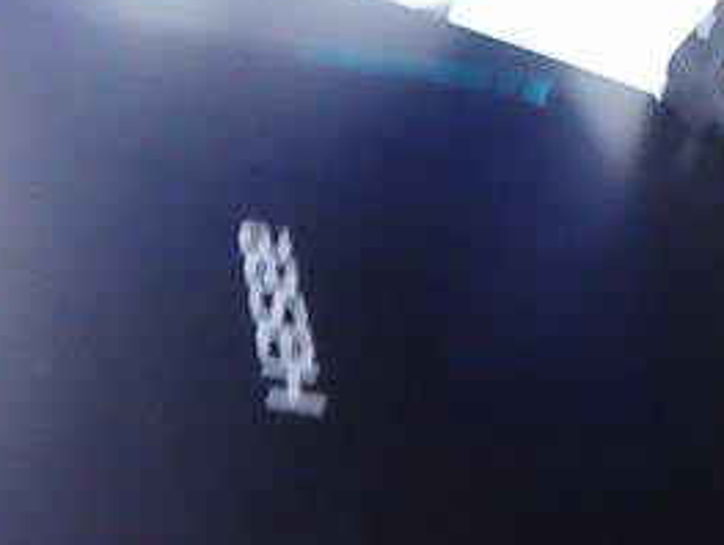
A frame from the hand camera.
> Does the point at (499, 23) fall at a range of less than 1 m from the camera?
[A] No [B] Yes
[B] Yes
> Does the point at (722, 9) fall at a range of less than 0.2 m from the camera?
[A] No [B] Yes
[A] No
> Does the point at (692, 45) fall at a range of less than 1 m from the camera?
[A] Yes [B] No
[A] Yes
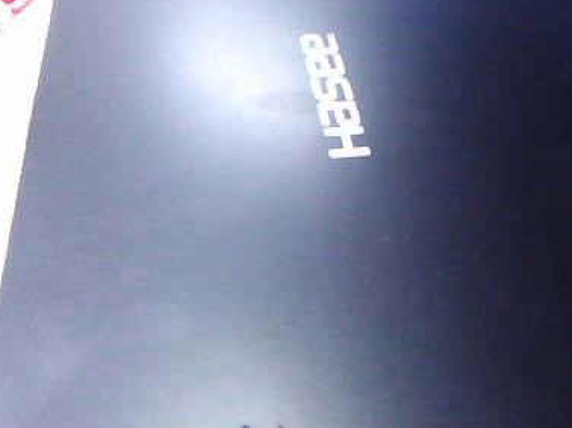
> Does the point at (254, 409) fall at a range of less than 0.3 m from the camera?
[A] Yes [B] No
[A] Yes
> Does the point at (471, 115) fall at a range of less than 0.4 m from the camera?
[A] Yes [B] No
[A] Yes
> Does the point at (261, 185) fall at a range of less than 0.3 m from the camera?
[A] No [B] Yes
[B] Yes
